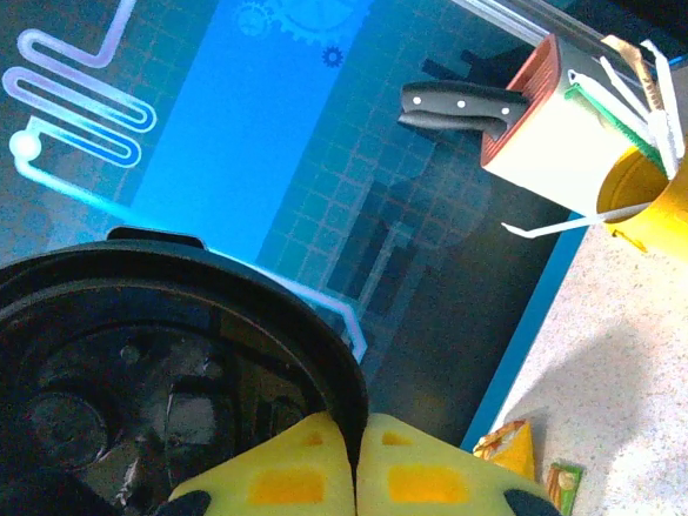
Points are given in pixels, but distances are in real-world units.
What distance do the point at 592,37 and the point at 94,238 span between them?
0.77m

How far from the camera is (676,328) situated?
0.43 m

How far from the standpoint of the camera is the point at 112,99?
2.105 feet

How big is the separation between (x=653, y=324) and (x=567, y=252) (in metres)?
0.22

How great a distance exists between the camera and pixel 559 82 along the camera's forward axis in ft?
1.45

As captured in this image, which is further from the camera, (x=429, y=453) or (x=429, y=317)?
(x=429, y=317)

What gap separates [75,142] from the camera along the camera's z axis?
639mm

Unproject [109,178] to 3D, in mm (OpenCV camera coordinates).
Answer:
(-327, -112, 646)

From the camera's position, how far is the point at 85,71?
25.02 inches

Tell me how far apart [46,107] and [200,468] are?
698mm

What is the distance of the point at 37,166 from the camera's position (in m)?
0.64

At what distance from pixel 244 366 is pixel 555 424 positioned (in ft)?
1.77

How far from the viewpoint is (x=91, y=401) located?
0.308 feet

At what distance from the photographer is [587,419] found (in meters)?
0.49

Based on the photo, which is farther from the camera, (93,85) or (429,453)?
(93,85)

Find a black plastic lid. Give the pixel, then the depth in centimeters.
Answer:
(147, 383), 9.6 centimeters

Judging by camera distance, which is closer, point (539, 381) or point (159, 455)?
point (159, 455)

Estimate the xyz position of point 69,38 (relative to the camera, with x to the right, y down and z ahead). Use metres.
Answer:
(-0.372, -0.299, 0.631)
